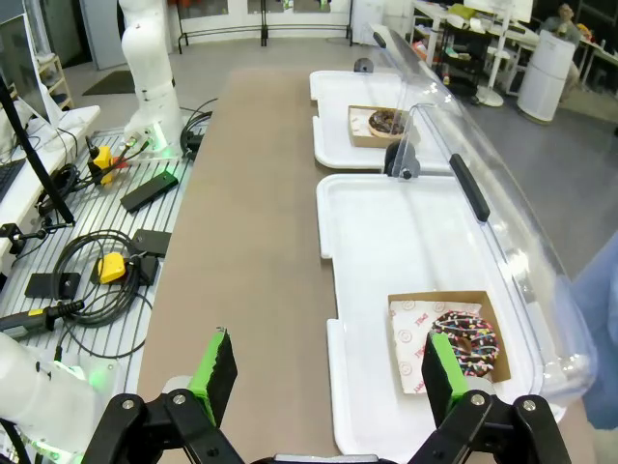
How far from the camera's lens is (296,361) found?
1.336ft

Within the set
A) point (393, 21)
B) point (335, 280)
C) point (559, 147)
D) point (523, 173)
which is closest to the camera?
point (335, 280)

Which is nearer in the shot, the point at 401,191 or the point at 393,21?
the point at 401,191

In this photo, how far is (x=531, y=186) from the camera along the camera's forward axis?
2047mm

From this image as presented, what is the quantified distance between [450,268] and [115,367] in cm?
58.1

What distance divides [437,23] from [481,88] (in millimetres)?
741

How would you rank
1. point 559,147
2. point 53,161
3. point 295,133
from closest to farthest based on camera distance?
1. point 295,133
2. point 53,161
3. point 559,147

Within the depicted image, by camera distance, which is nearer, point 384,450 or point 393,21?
point 384,450

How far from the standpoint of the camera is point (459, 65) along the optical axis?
106.68 inches

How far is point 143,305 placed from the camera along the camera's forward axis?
612 mm

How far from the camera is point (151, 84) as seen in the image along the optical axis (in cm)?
79.3

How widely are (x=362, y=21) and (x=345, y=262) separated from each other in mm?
4055

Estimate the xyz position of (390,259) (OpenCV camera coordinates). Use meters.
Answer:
(0.119, 0.028, 0.500)

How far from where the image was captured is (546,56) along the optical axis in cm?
229.2

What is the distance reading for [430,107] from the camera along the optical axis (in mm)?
437

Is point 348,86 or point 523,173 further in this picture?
point 523,173

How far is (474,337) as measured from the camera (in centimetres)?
37.8

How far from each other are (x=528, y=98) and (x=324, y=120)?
3000mm

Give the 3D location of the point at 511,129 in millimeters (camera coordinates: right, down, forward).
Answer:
(1738, -954, 2554)

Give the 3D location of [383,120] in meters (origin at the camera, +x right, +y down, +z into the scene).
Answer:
(0.164, -0.262, 0.725)

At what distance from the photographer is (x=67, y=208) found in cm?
61.1

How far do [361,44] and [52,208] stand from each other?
3865 millimetres

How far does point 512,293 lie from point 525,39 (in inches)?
141.85
